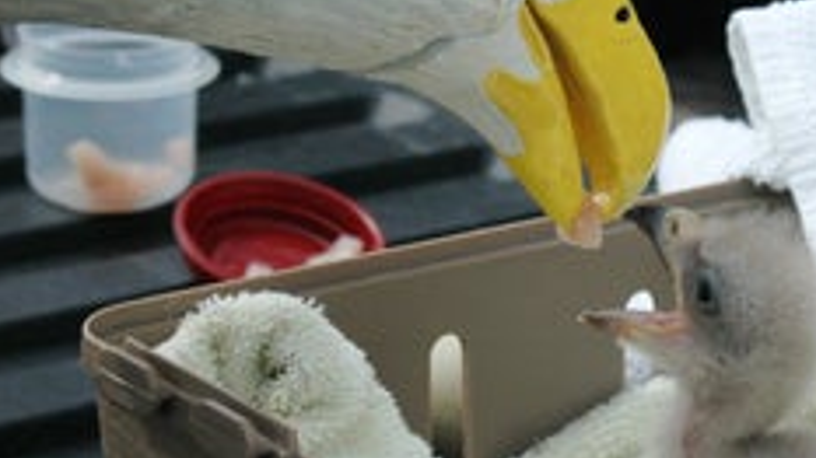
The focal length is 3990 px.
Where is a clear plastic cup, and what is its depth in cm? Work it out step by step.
Position in the image: (106, 113)
Endpoints: (15, 43), (190, 180)
Apparent size = √((190 − 15)² + (180 − 43)²) = 222 px
True size ≈ 10.2 cm
Depth = focal length × true size ÷ apparent size = 3990 × 10.2 ÷ 222 = 183.3 cm
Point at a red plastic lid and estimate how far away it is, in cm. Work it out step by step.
Position in the image: (267, 222)
Endpoints: (173, 225), (372, 222)
Apparent size = √((372 − 173)² + (225 − 222)²) = 199 px
True size ≈ 8.9 cm
Depth = focal length × true size ÷ apparent size = 3990 × 8.9 ÷ 199 = 178.4 cm
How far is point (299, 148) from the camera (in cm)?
187.5
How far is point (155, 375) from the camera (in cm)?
139.6
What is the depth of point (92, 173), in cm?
179.8
